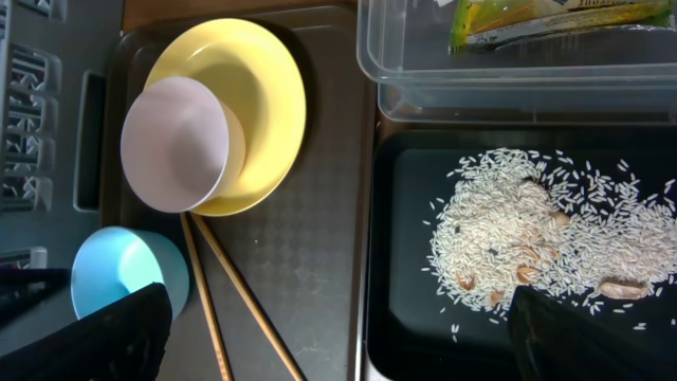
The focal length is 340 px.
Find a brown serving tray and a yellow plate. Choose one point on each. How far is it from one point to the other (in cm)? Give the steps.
Brown serving tray: at (294, 239), depth ~ 31.8 cm
Yellow plate: at (226, 53), depth ~ 33.6 cm
Offset in the image plane ~ 19.3 cm
Depth offset = 33.6 - 31.8 = 1.8 cm
Total distance = sqrt(offset in the image plane**2 + depth offset**2) = sqrt(19.3**2 + 1.8**2) = 19.4 cm
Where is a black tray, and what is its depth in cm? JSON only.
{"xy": [415, 354], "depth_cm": 28.2}
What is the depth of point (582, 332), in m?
0.068
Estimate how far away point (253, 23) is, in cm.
31.1
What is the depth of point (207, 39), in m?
0.333
